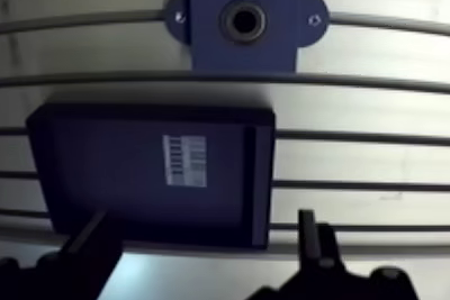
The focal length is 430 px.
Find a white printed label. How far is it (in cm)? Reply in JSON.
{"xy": [183, 147], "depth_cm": 35.5}
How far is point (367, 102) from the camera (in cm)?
34.2
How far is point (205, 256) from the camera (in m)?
0.42
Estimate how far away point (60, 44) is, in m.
0.31
